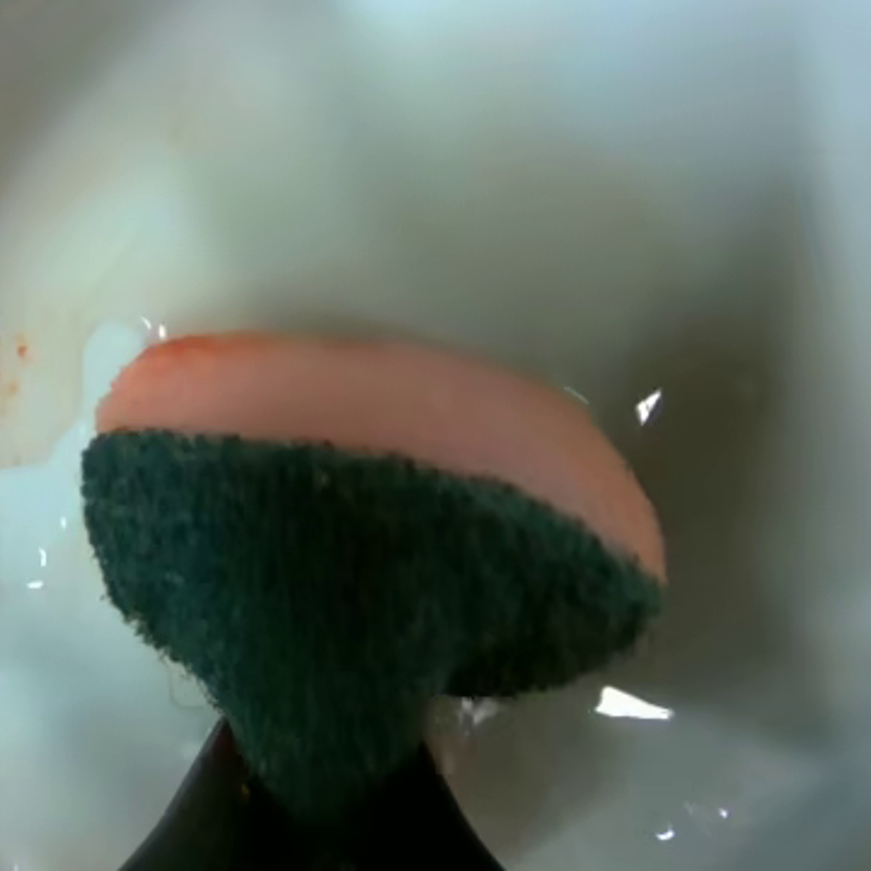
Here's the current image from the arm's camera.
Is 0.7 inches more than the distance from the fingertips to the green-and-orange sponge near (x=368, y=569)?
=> no
